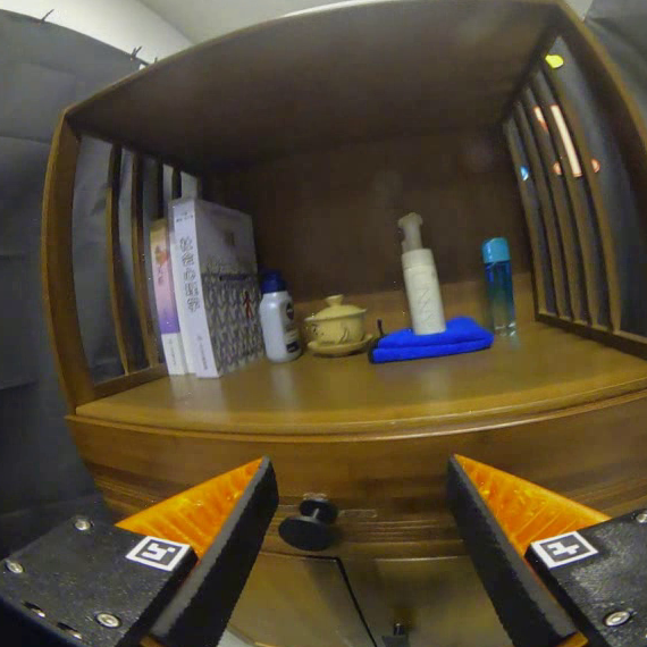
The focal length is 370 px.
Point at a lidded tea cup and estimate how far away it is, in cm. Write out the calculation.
Location: (336, 325)
Endpoints: (304, 331), (365, 321)
Size in the image = √((365 − 304)² + (331 − 321)²) = 62 px
Real size ≈ 8.2 cm
Distance = focal length × real size / size in the image = 370 × 8.2 / 62 = 48.9 cm
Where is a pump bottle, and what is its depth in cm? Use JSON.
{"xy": [422, 279], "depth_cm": 48.7}
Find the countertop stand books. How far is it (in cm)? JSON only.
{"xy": [207, 288], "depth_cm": 41.8}
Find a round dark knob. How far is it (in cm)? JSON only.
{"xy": [309, 526], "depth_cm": 19.5}
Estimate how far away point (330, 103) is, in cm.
41.0
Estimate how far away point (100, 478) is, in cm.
26.8
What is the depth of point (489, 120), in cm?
48.7
